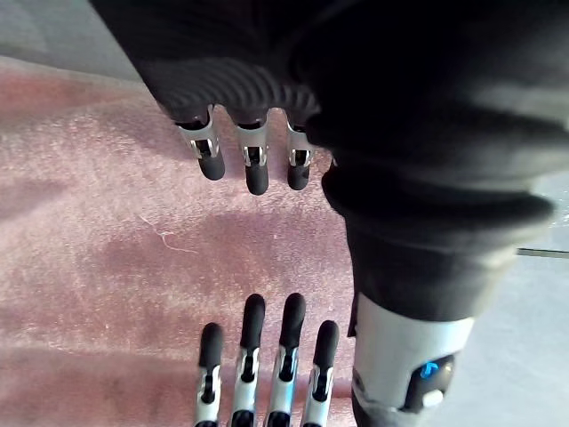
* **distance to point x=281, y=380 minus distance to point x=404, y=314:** 95mm
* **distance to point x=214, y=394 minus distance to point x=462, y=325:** 119mm
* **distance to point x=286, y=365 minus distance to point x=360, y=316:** 85mm
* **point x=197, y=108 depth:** 98mm
